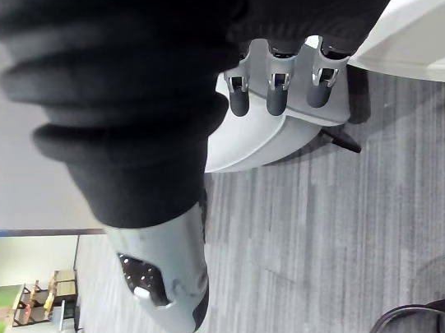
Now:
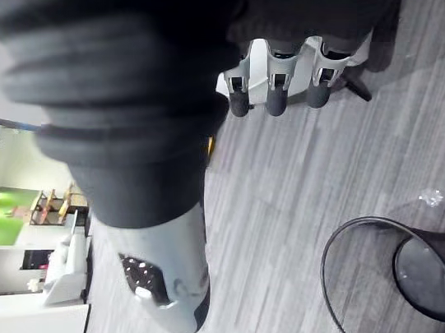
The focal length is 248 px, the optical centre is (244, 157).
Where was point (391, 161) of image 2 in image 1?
[402, 214]
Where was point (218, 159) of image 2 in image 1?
[212, 229]
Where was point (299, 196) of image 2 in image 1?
[311, 263]
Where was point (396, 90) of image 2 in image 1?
[384, 138]
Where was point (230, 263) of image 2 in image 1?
out of view
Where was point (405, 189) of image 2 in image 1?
[426, 244]
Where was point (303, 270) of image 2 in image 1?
out of view
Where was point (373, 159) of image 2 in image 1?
[381, 212]
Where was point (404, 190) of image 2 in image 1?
[426, 245]
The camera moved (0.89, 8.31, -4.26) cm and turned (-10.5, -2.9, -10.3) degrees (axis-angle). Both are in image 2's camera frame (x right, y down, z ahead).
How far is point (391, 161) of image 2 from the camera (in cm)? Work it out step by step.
Match in image 1: (402, 214)
Lens distortion: small
Corrected for the turn = (402, 214) rotated by (10.5, 2.9, 10.3) degrees = (405, 197)
Parallax in y = 197 − 161 = 36 px
Pixels from centre = 197 − 157 = 40 px
Depth = (focal length × move down − pixels from centre × move ahead) ÷ parallax = (248 × 8.31 − 40 × (-4.26)) ÷ 36 = (2060.88 − (-170.4)) ÷ 36 = 2231.28 ÷ 36 = 62.0 cm
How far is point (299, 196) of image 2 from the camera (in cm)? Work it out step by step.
Match in image 1: (311, 263)
Lens distortion: small
Corrected for the turn = (311, 263) rotated by (10.5, 2.9, 10.3) degrees = (305, 224)
Parallax in y = 224 − 196 = 28 px
Pixels from centre = 224 − 157 = 67 px
Depth = (focal length × move down − pixels from centre × move ahead) ÷ parallax = (248 × 8.31 − 67 × (-4.26)) ÷ 28 = (2060.88 − (-285.42)) ÷ 28 = 2346.3 ÷ 28 = 83.8 cm
